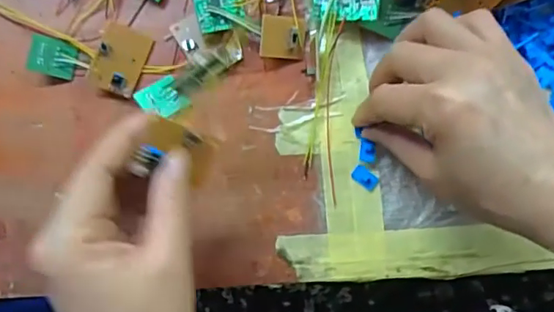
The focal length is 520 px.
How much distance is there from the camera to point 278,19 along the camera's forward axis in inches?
13.08

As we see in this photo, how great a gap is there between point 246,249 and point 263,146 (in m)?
0.07

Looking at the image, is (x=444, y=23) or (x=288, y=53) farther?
(x=288, y=53)

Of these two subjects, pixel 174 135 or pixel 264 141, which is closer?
pixel 174 135

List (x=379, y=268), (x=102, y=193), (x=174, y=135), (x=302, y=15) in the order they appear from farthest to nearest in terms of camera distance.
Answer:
(x=302, y=15), (x=379, y=268), (x=174, y=135), (x=102, y=193)

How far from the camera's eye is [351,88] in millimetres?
332

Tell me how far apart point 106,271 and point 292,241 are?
0.13m

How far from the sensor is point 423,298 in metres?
0.37

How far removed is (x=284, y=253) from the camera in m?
0.32

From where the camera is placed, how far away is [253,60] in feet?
1.13

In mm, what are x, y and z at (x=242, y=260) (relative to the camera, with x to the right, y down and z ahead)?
(-21, 65, 324)

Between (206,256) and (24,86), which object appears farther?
(24,86)

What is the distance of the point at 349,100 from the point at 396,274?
110 millimetres

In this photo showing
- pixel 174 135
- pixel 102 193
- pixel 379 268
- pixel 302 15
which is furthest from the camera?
pixel 302 15

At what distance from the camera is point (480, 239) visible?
0.31 metres

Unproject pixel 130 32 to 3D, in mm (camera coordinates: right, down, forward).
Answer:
(-99, -83, 353)

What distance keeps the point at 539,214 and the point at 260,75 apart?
186 millimetres

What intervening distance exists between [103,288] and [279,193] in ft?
0.44

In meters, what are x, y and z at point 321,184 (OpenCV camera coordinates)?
(0.028, 0.018, 0.327)

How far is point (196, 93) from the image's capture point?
0.35m

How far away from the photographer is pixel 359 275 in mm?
316

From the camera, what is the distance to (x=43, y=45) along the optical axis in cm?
35.3

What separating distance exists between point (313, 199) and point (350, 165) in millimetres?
31
